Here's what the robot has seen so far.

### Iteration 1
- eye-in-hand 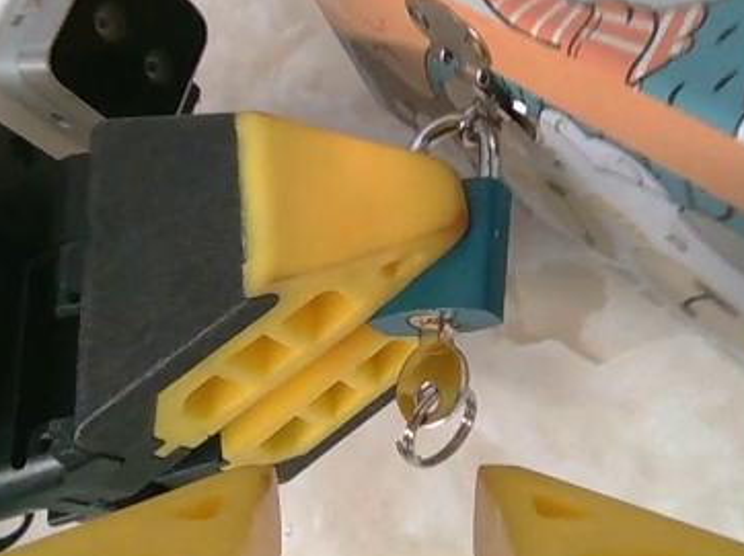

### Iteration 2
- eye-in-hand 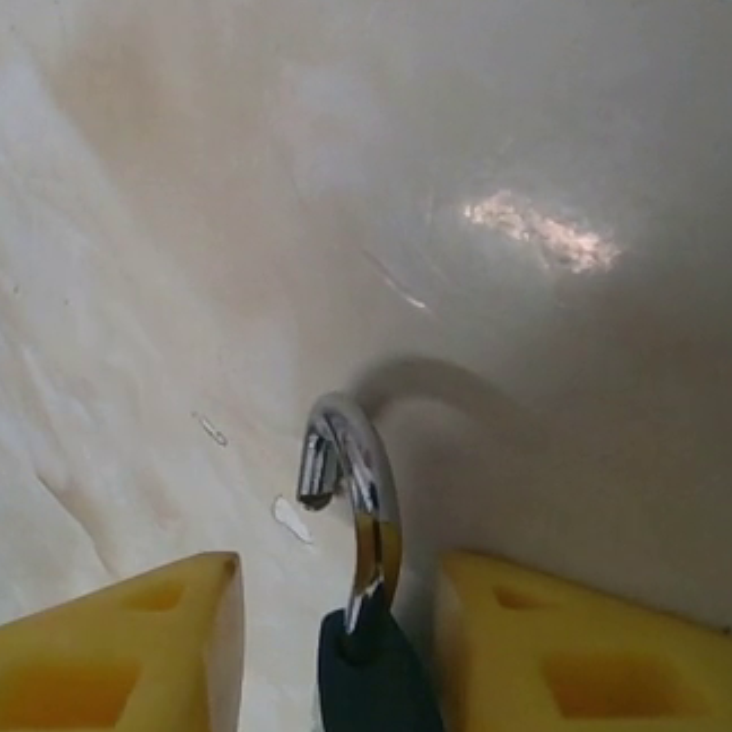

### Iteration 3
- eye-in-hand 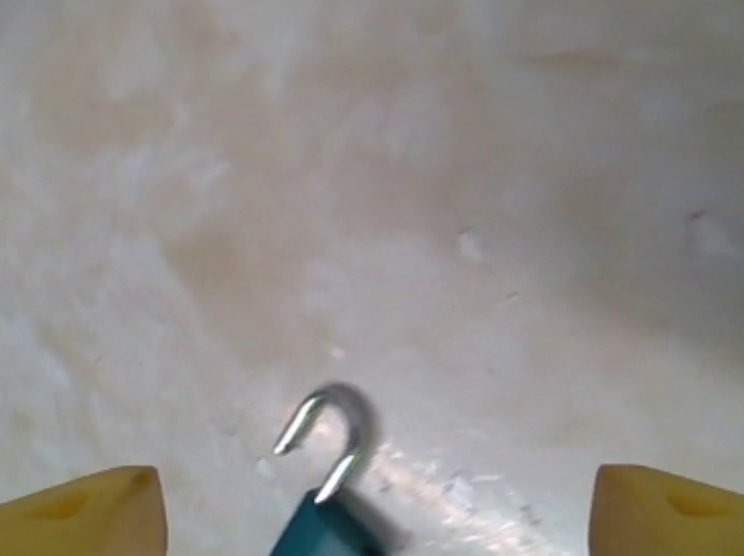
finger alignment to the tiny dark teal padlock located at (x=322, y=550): 0 inches to the left; 3 inches down.
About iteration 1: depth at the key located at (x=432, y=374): 5 inches.
